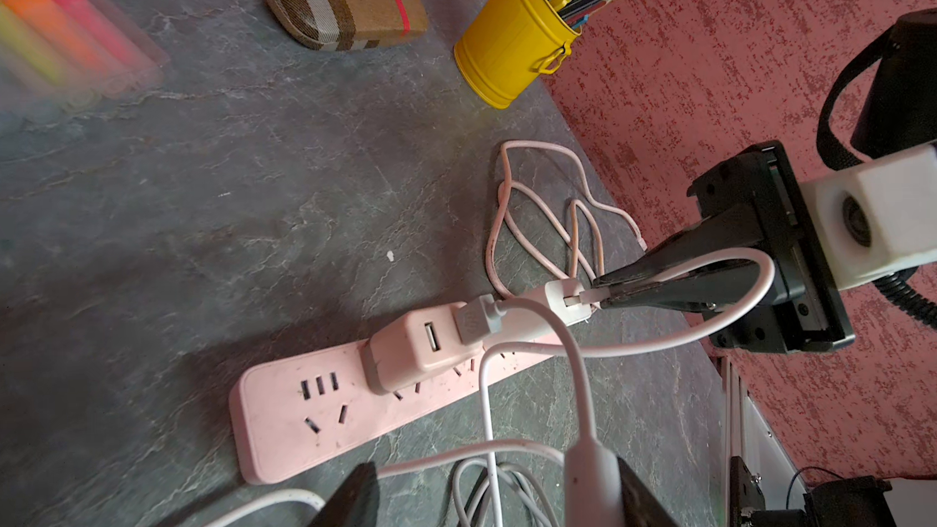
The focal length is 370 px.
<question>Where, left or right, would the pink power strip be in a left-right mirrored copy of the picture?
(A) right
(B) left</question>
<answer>A</answer>
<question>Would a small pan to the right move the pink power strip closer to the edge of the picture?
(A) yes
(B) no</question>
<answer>A</answer>
